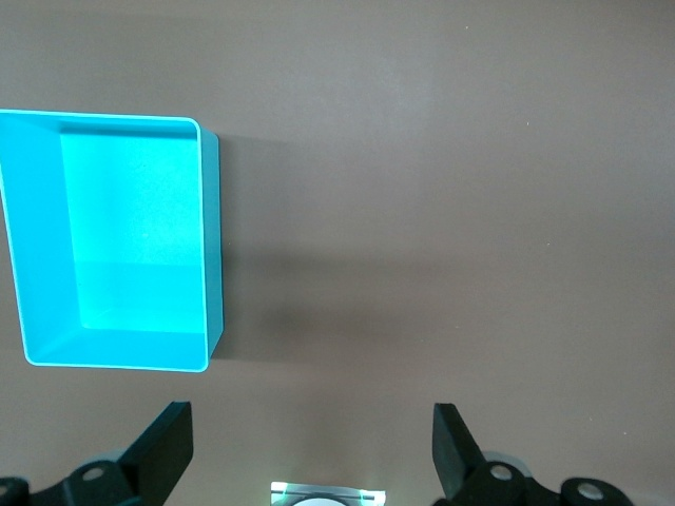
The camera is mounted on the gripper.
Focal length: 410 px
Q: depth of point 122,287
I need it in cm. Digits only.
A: 61.7
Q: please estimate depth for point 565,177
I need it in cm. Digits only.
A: 57.6
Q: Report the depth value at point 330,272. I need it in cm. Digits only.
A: 61.1
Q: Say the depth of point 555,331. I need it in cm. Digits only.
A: 63.1
